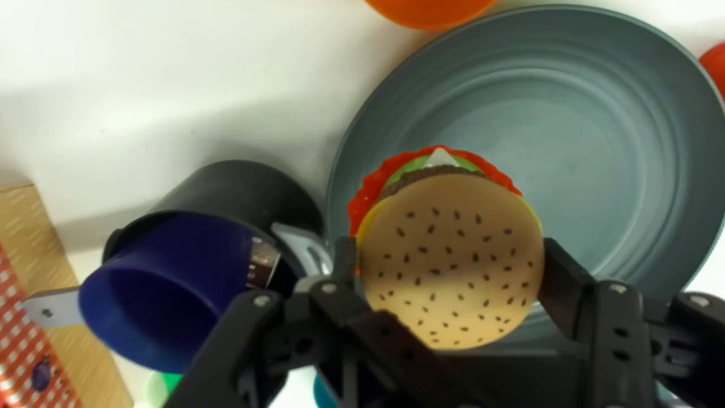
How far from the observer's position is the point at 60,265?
30.5 cm

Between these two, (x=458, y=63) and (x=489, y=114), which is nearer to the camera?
(x=458, y=63)

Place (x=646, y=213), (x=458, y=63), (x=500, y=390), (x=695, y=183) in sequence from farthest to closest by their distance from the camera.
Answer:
(x=646, y=213) > (x=695, y=183) > (x=458, y=63) > (x=500, y=390)

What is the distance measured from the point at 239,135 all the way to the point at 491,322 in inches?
8.11

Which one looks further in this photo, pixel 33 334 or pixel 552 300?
pixel 33 334

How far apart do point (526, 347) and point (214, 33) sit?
316 mm

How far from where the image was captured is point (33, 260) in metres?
0.276

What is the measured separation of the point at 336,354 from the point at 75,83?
26.5cm

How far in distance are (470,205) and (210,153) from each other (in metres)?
0.207

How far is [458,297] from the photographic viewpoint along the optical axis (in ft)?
0.452

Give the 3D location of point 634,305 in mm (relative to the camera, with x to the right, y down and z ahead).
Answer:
(73, 27, 112)

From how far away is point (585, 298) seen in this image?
0.124m

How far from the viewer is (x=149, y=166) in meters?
0.288

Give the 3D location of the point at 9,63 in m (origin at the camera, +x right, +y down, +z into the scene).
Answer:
(-0.222, -0.089, 0.261)

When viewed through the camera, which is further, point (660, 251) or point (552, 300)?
point (660, 251)

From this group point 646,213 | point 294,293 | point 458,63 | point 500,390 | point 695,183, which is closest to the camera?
point 500,390

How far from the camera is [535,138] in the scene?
0.274 metres

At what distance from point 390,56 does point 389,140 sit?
0.168 ft

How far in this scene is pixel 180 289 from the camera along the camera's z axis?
0.871 feet

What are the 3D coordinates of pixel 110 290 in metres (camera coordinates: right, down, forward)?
(-0.135, 0.046, 0.221)

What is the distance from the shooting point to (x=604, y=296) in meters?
0.115

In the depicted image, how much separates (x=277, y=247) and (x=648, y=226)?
0.257 m

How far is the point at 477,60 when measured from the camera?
0.810 feet
